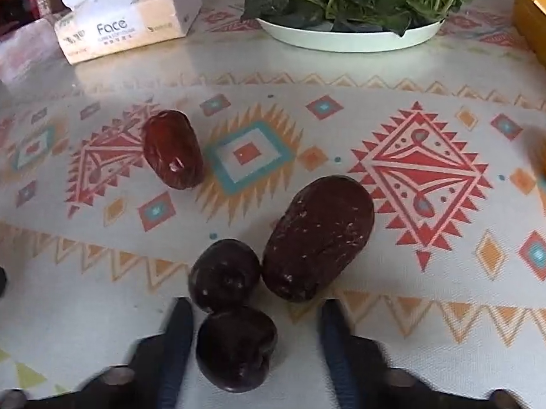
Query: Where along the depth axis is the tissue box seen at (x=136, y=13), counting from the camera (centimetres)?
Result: 29.0cm
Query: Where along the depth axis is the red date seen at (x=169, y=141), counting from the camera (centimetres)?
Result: 17.2cm
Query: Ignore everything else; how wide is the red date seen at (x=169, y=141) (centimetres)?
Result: 2.9cm
